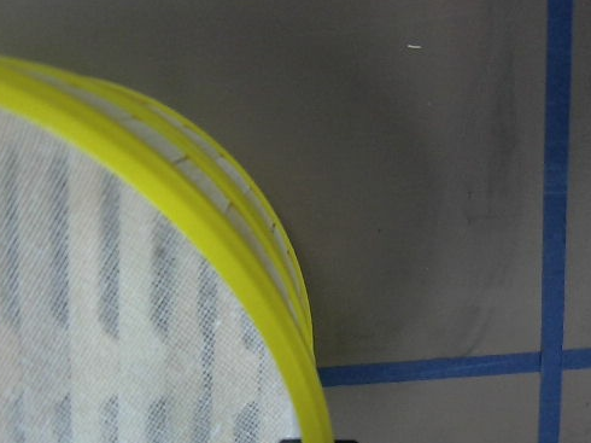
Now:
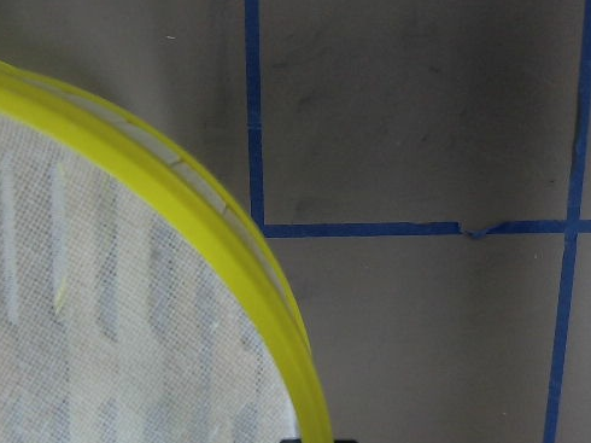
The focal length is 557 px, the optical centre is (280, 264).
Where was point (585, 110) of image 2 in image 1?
out of view
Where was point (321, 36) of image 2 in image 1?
out of view
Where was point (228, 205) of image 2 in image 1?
moved
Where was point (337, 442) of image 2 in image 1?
on the gripper
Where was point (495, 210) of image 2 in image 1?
out of view
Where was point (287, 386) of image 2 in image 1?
moved
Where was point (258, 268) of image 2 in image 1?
moved
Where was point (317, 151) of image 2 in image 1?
out of view
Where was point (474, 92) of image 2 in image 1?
out of view
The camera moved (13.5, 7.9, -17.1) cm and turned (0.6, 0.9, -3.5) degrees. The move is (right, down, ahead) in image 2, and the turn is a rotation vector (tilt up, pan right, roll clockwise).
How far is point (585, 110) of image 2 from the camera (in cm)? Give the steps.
In image 1: out of view, so can't triangulate
Depth ≈ 40.2 cm
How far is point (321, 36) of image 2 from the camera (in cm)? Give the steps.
In image 1: out of view, so can't triangulate
Depth ≈ 39.4 cm
